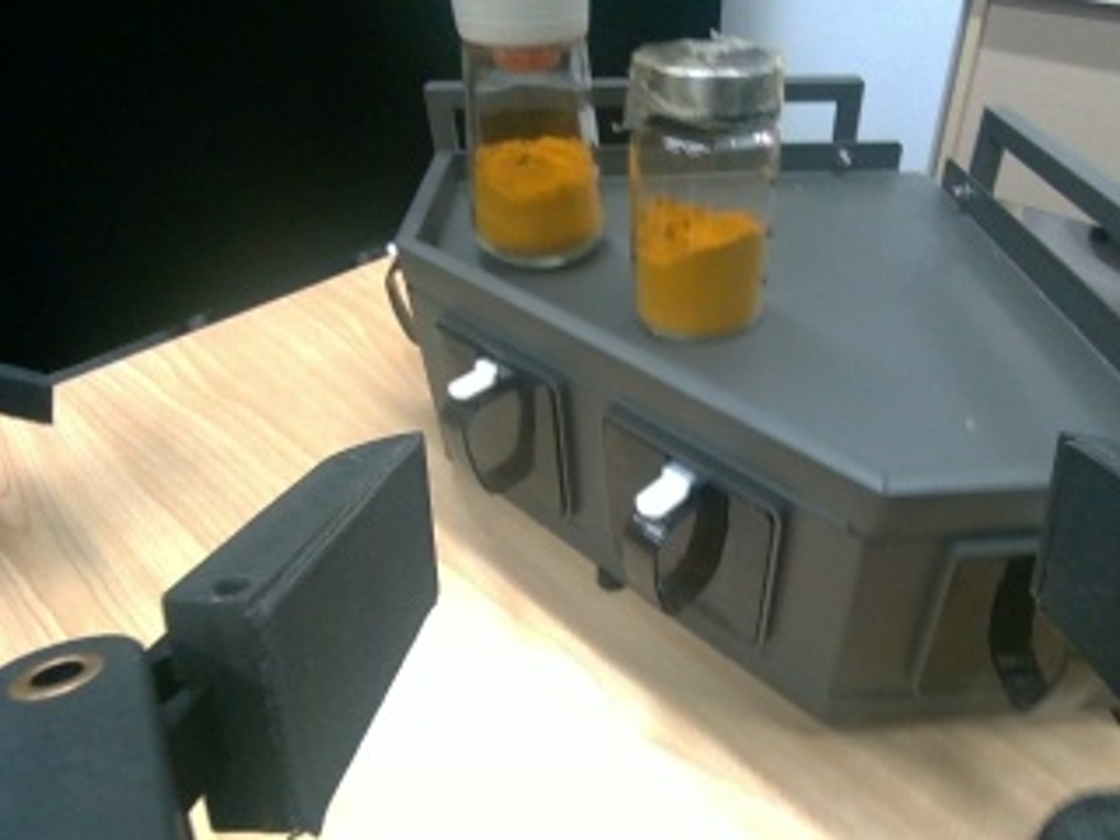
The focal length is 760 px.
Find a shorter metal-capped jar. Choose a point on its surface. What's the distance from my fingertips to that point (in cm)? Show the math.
Where the fingertips would meet: at (731, 465), depth ≈ 11.2 cm
Shorter metal-capped jar: at (705, 96), depth ≈ 26.2 cm
Ahead = object depth - fingertip depth = 26.2 - 11.2 = 15.0 cm
Right of the fingertips ≈ 0.3 cm
Down from the fingertips ≈ -11.8 cm
Distance = √(ahead² + right² + down²) = √(15.0² + 0.3² + (-11.8)²) = 19.1 cm
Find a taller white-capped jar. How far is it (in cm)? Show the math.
Location: (526, 54)
Edges: (470, 137), (592, 127)
Apparent size = √((592 - 470)² + (137 - 127)²) = 122 px
Actual size ≈ 5.5 cm
Distance from the camera = focal length × actual size / apparent size = 760 × 5.5 / 122 = 34.3 cm
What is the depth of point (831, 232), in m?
0.41
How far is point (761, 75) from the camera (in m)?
0.26
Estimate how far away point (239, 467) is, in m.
0.46
